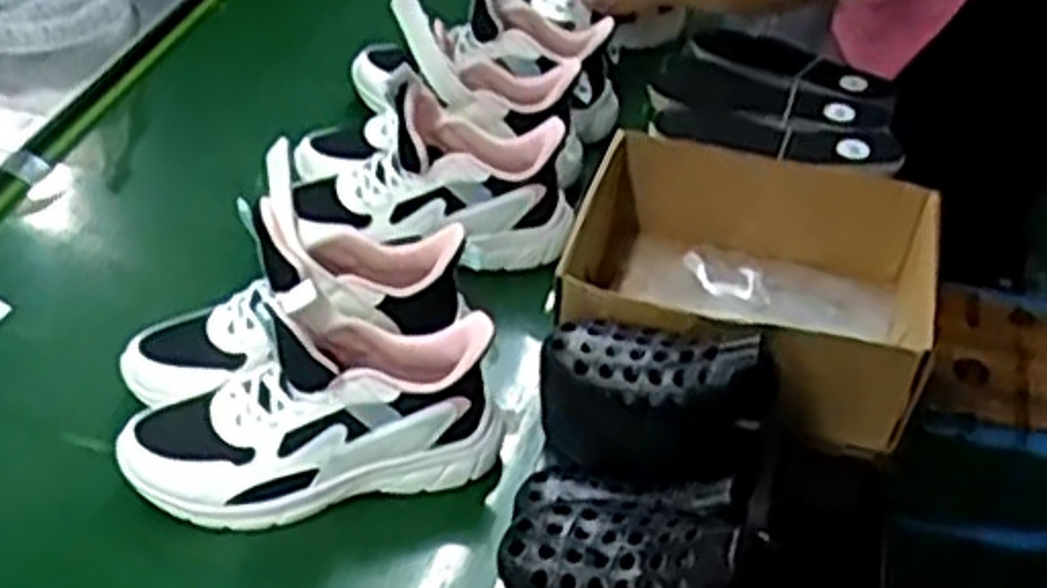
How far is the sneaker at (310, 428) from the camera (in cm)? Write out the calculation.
Edges: (114, 447), (484, 368)
Actual size across the view ≈ 26.5 cm
Size in the image = √((484 − 114)² + (447 − 368)²) = 378 px
Focal length ≈ 1150 px
Depth = focal length × actual size ÷ size in the image = 1150 × 26.5 ÷ 378 = 80.6 cm
